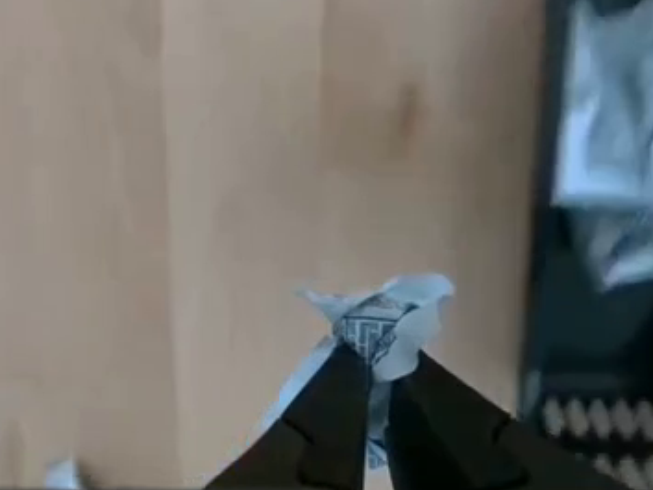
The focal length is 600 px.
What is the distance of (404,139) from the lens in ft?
0.579

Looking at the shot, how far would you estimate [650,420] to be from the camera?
181 mm

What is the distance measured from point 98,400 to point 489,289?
13.6 cm

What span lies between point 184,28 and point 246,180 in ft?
0.154

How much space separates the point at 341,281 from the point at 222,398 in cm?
5.8

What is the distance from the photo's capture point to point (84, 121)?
7.12 inches

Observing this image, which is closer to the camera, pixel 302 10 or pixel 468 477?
pixel 468 477

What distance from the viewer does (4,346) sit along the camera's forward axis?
200mm

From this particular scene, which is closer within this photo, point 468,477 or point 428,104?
point 468,477

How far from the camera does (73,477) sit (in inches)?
8.25

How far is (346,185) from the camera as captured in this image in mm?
181

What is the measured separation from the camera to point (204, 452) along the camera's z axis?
0.671 feet

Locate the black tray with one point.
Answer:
(550, 213)

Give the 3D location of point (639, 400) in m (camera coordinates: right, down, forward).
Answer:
(0.097, 0.048, 0.187)

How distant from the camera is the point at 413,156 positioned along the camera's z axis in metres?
0.177

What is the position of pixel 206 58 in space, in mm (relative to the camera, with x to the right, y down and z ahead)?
(-35, -54, 175)

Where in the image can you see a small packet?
(378, 320)

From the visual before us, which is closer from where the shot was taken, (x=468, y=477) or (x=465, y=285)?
(x=468, y=477)
